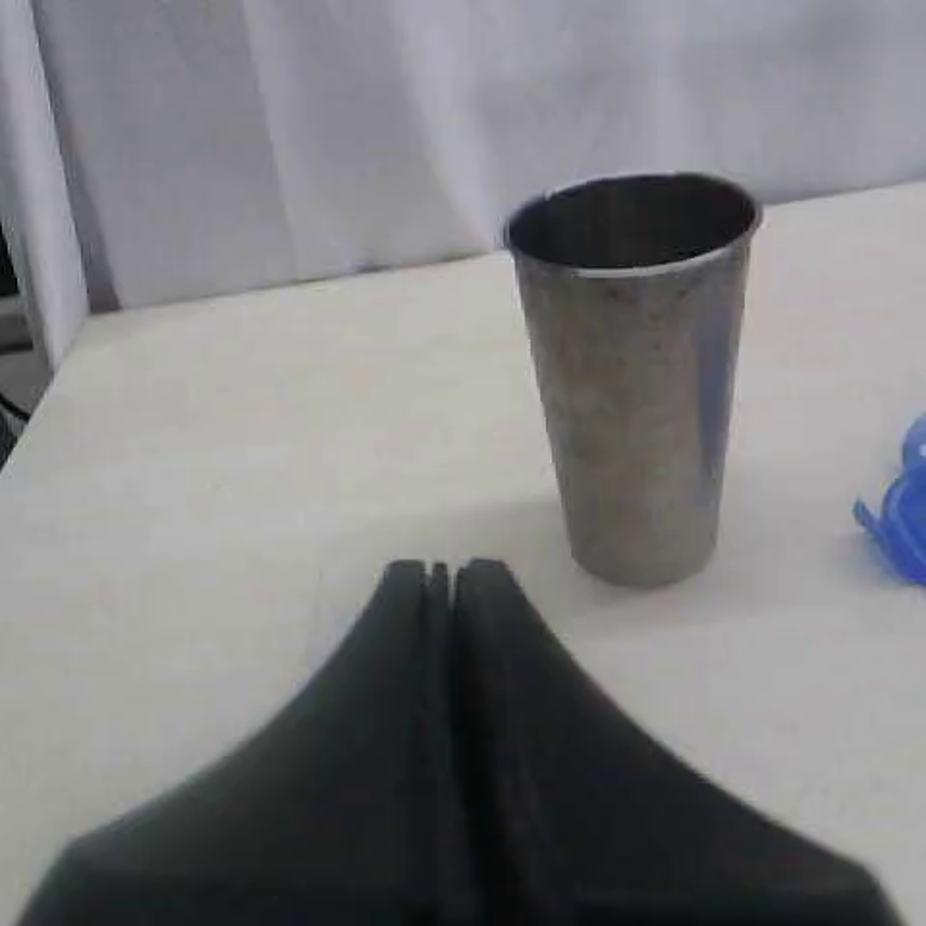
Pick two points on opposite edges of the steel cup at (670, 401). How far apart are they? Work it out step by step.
Real span ≈ 15.1 cm
Edges: (623, 178), (705, 563)
Span in pixels = √((705 - 623)² + (563 - 178)²) = 394 px
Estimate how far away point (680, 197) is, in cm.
35.4
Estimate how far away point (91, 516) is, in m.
0.462
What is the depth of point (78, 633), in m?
0.394
